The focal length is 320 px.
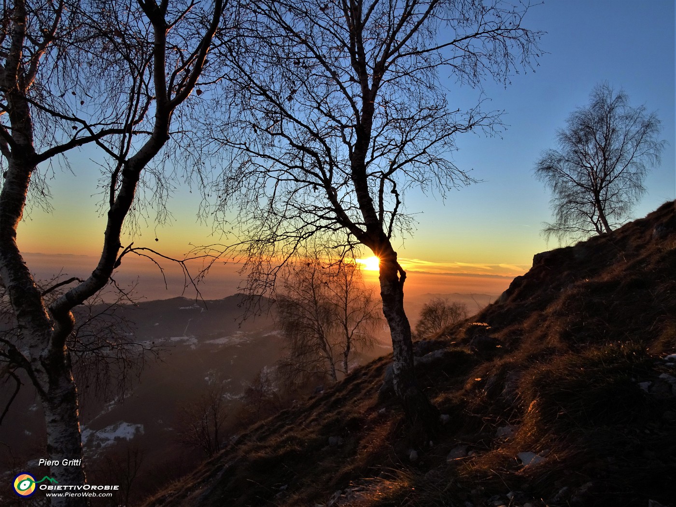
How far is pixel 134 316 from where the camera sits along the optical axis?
6.96 meters

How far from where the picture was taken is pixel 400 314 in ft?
16.0

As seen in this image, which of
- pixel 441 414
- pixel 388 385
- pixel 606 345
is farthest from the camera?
pixel 388 385

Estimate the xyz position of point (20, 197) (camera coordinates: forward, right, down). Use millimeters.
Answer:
(3961, -3901, -685)

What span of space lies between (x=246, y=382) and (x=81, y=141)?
73.7 m

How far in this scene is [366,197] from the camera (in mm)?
4887

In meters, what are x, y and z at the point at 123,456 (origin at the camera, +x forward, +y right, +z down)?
(29.97, -19.91, 18.83)

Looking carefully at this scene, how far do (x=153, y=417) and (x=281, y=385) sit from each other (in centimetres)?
4845

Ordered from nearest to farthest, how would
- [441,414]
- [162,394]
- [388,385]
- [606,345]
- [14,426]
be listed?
[606,345] < [441,414] < [388,385] < [14,426] < [162,394]

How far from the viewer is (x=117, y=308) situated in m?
4.96

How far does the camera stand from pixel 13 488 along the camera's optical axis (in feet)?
17.5

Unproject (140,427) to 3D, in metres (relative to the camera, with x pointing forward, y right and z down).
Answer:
(55.56, -34.09, 30.01)

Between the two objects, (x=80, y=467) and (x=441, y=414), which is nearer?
(x=80, y=467)

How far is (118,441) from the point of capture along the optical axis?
163 feet

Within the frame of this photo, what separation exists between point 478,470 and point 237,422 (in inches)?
1287

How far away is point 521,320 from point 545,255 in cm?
471

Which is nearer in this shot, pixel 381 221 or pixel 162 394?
pixel 381 221

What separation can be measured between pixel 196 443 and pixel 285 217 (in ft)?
79.1

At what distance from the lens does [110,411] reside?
60.1m

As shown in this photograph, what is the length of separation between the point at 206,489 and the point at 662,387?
761 cm

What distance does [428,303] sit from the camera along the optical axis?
31.8m

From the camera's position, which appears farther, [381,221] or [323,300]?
[323,300]

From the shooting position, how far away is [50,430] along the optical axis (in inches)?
143
